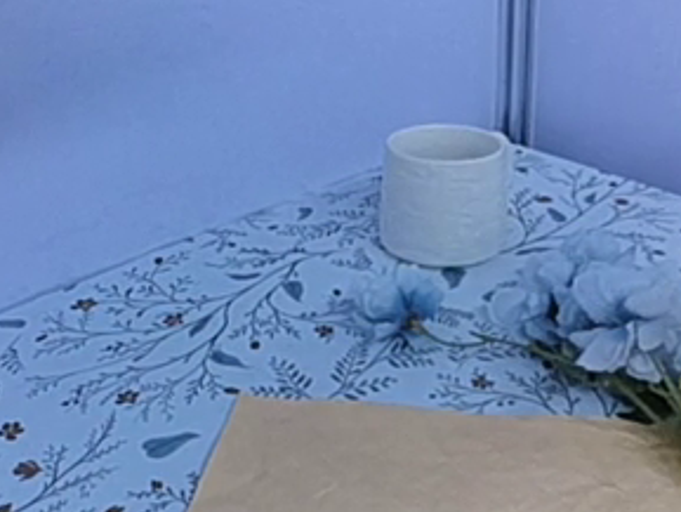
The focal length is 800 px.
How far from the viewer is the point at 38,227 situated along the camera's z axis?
56.6cm

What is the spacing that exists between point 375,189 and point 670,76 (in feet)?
1.06

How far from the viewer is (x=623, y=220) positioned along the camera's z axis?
0.68 m

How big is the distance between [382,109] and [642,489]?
48.4 centimetres

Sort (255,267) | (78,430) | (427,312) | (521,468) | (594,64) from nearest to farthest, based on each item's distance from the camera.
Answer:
(521,468)
(78,430)
(427,312)
(255,267)
(594,64)

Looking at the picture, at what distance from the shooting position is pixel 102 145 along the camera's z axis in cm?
58.1

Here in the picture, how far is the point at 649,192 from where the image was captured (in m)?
0.73

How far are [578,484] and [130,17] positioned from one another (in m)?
0.44

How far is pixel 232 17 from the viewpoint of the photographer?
0.62m

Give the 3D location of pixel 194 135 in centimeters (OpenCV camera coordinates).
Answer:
(-11.8, -9.7, 63.7)

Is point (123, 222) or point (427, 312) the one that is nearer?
point (427, 312)

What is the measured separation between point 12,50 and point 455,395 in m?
0.37

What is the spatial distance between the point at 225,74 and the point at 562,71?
1.324 feet

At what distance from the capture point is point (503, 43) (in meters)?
0.86

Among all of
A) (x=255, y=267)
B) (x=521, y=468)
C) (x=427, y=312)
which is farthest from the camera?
(x=255, y=267)

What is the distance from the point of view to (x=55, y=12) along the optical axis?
0.52m

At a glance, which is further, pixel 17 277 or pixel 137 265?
pixel 137 265

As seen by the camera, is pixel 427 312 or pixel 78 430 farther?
pixel 427 312

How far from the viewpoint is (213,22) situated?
0.61m

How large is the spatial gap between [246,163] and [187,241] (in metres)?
0.08

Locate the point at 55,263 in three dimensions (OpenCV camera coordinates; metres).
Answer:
(-0.217, 0.005, 0.586)

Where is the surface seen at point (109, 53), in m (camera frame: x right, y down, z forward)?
(-0.169, -0.149, 0.560)

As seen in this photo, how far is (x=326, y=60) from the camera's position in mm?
705
